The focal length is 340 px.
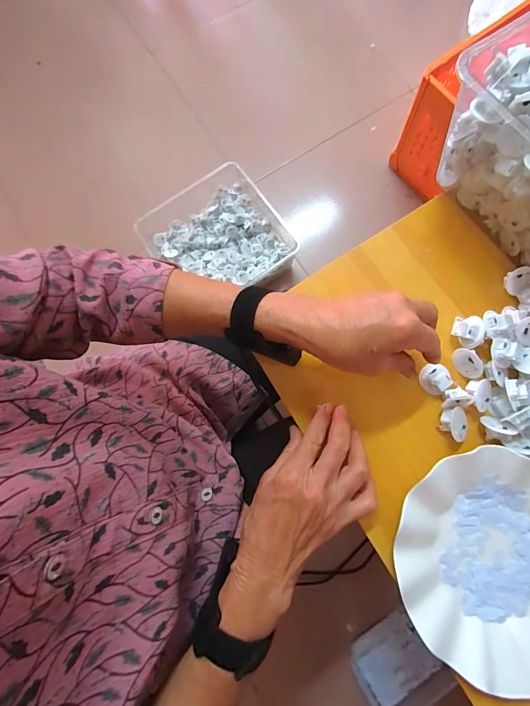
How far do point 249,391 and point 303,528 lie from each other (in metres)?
0.224

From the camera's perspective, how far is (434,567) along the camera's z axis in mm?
338

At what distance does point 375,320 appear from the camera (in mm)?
270

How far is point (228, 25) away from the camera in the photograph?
3.907 feet

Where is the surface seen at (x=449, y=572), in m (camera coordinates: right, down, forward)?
(0.177, 0.201, 0.339)

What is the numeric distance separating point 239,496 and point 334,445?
142 mm

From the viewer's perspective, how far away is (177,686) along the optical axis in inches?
12.29

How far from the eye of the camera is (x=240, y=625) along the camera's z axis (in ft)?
0.998

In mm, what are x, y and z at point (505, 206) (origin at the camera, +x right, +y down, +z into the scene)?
(248, -153, 312)

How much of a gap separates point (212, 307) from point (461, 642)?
0.365 meters

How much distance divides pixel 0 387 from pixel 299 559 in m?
0.262

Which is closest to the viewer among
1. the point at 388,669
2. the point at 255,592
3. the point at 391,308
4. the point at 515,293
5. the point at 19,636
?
the point at 19,636

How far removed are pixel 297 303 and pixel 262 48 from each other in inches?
60.30

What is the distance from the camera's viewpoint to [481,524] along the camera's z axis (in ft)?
1.109

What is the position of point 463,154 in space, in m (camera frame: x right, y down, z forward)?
(0.210, -0.211, 0.316)

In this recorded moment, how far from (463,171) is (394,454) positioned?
319mm

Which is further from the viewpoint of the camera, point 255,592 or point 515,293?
point 515,293

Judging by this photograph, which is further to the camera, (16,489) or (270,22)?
(270,22)

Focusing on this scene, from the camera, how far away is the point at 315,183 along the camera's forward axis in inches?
39.31

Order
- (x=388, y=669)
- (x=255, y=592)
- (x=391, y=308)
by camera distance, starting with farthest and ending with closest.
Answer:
(x=388, y=669) → (x=255, y=592) → (x=391, y=308)

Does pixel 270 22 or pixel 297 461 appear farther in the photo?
pixel 270 22

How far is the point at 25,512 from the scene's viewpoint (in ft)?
0.727

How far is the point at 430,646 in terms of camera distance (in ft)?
1.050
